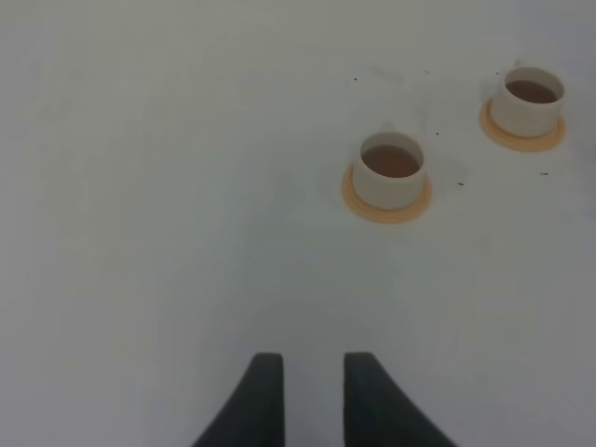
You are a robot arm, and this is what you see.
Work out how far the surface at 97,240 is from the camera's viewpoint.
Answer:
0.384 meters
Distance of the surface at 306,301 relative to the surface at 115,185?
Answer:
0.168 meters
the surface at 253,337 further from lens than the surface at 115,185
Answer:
No
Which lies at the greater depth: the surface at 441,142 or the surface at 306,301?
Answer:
The surface at 441,142
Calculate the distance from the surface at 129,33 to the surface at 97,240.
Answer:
0.225 meters
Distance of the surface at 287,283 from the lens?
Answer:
0.363 meters
